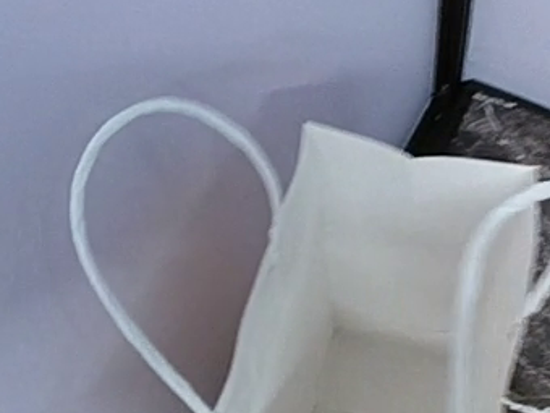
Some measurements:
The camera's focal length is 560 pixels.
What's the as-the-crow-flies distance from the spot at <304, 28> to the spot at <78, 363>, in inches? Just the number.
9.2

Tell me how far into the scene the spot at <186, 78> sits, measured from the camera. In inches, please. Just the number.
10.1

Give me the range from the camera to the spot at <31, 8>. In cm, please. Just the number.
16.6

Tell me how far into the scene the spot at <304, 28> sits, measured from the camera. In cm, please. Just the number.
33.3

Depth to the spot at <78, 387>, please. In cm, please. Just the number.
26.1

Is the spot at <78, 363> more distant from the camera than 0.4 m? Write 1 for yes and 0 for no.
0

